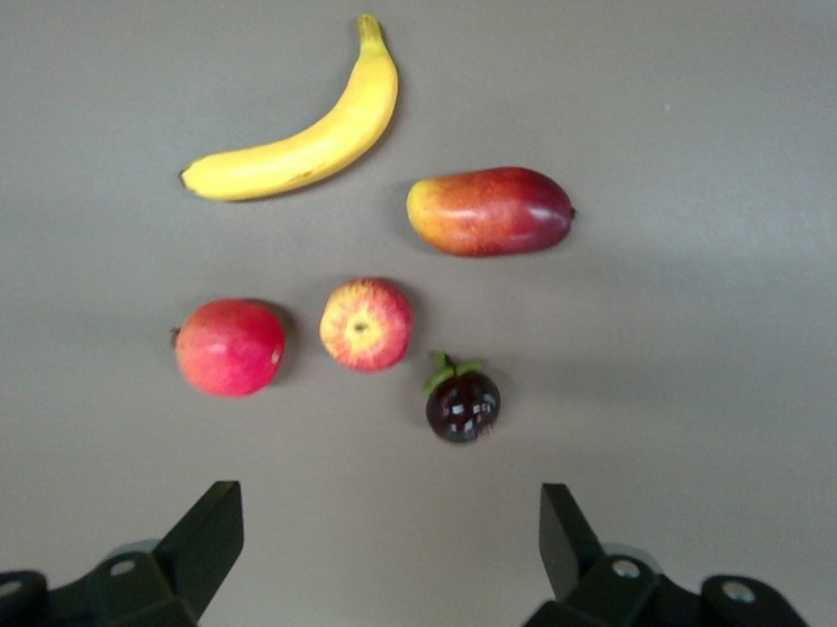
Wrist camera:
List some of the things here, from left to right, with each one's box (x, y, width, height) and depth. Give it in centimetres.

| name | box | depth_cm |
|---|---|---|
| red apple | [174, 299, 111, 98] | 36.6 |
| yellow banana | [180, 14, 218, 187] | 36.7 |
| red apple | [319, 277, 94, 95] | 36.5 |
| red apple | [407, 167, 167, 90] | 35.3 |

